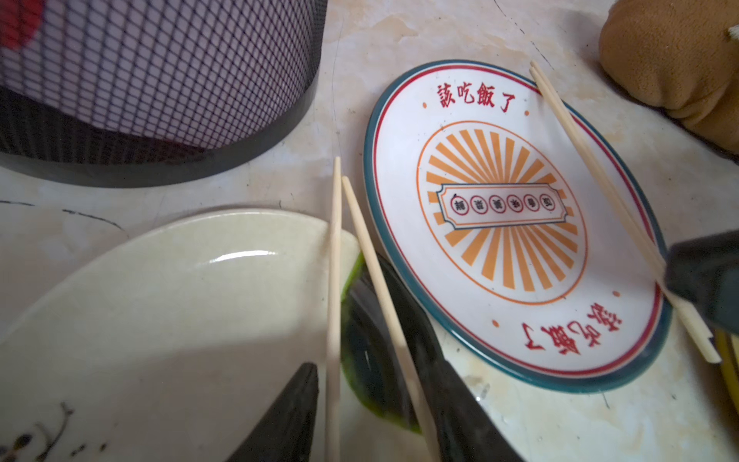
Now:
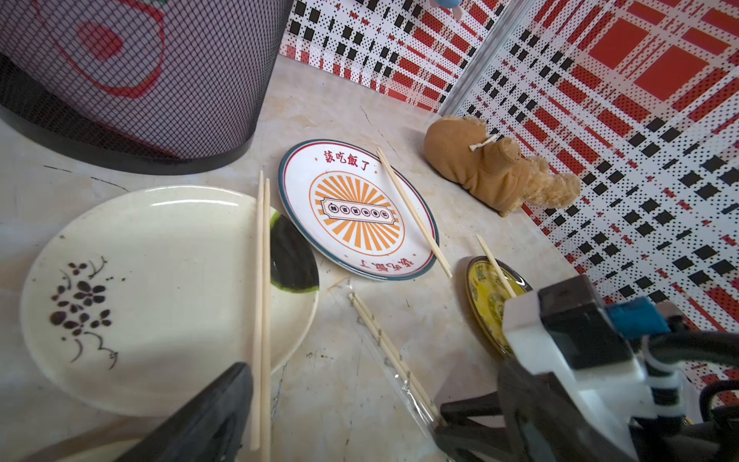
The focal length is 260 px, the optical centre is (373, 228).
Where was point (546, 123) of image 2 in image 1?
out of view
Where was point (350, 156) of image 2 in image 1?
[482, 88]
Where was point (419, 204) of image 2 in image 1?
[613, 169]
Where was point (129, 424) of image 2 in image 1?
out of view
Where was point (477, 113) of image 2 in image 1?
out of view
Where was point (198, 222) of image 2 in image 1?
[232, 282]
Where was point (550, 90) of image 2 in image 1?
out of view
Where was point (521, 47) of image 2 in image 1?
out of view
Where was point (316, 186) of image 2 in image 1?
[428, 162]
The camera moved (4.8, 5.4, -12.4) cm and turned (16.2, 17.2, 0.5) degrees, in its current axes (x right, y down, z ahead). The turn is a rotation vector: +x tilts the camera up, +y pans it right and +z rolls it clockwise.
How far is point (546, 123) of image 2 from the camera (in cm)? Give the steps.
In image 1: out of view, so can't triangulate
Depth ~ 66.2 cm
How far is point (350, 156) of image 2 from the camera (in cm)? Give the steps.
In image 1: (482, 88)
Lens distortion: small, but non-square pixels can throw off triangulation
Depth ~ 35.6 cm
